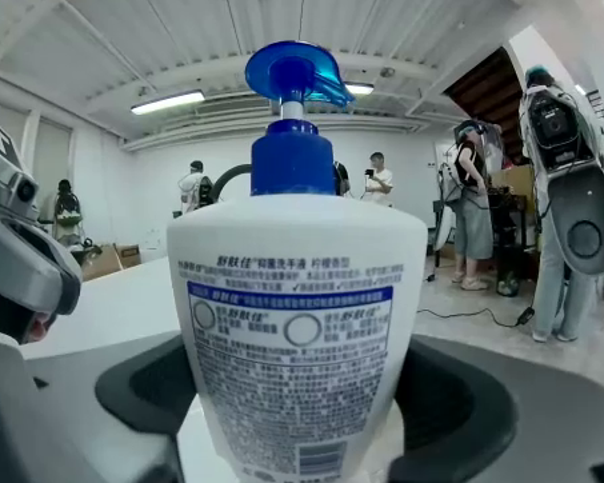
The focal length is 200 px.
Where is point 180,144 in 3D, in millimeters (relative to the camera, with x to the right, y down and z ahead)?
(-2506, -2002, 3555)

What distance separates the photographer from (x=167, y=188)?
11.848 feet

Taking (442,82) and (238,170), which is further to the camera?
(442,82)

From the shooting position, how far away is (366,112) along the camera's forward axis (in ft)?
11.680

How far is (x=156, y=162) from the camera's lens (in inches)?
139.55

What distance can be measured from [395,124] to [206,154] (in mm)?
3813

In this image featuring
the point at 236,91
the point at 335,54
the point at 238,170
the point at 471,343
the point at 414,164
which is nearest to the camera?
the point at 238,170

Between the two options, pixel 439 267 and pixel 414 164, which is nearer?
pixel 439 267

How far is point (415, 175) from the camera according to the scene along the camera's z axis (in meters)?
3.978

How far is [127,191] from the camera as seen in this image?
3.488m

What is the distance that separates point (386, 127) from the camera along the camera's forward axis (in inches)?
146.52

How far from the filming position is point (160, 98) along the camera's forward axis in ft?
7.150

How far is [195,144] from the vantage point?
3581 mm

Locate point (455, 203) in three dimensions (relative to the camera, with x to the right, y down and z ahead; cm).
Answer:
(147.8, -36.1, 166.6)

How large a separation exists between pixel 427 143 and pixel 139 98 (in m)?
5.691

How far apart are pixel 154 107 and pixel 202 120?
932 millimetres

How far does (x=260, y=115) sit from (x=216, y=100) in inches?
31.18
